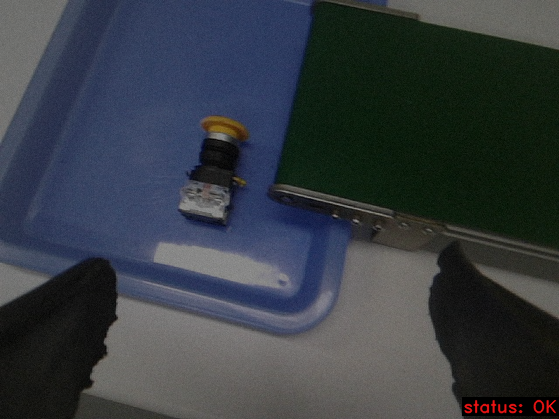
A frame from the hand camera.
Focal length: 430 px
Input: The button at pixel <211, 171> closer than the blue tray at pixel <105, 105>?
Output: yes
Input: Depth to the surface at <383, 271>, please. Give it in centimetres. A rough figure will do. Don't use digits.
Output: thirty-two centimetres
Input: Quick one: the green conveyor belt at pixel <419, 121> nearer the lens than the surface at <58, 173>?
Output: yes
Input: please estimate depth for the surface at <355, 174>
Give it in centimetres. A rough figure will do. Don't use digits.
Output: twenty-eight centimetres
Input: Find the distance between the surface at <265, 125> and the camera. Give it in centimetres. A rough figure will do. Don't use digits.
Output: thirty-six centimetres
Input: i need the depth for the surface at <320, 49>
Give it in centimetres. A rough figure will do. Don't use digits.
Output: thirty-one centimetres
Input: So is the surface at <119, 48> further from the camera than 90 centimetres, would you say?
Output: no
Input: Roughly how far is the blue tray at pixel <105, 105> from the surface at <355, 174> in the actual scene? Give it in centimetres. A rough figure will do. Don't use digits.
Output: twenty-two centimetres
